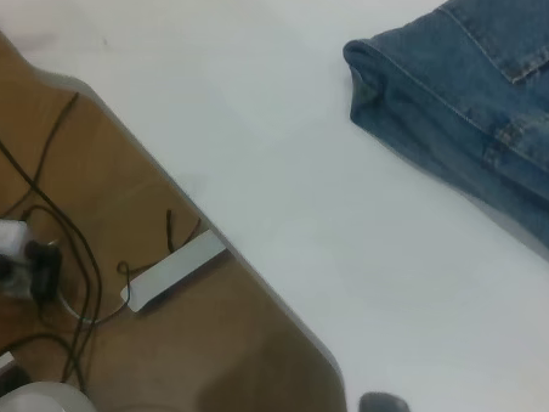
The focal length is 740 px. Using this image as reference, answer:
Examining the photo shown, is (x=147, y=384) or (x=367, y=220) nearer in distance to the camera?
(x=367, y=220)

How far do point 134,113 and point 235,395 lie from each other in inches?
32.67

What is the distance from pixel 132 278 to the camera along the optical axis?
56.11 inches

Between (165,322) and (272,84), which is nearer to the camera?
(272,84)

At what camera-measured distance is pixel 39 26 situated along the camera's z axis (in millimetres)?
628

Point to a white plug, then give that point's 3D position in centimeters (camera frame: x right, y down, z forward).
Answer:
(6, 240), at (-48.0, 6.2, 133.5)

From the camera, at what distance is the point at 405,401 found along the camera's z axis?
41.6 cm

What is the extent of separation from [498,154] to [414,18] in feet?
0.515

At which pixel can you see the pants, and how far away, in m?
(528,94), 0.503 m

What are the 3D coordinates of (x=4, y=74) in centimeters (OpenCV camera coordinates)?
(-63.0, -30.5, 176.0)

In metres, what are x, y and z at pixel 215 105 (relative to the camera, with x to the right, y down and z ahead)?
(-0.044, -0.076, 0.560)

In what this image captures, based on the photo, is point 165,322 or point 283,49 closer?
point 283,49

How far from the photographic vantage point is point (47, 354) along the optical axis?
4.458 ft

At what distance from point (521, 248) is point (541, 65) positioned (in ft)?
0.446

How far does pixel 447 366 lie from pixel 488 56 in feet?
0.744

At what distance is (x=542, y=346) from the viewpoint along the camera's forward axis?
430 millimetres

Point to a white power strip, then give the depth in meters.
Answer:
(177,270), 1.410 meters

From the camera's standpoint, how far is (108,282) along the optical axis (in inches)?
56.20

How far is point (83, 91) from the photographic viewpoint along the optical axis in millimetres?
592

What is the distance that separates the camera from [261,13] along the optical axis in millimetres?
608
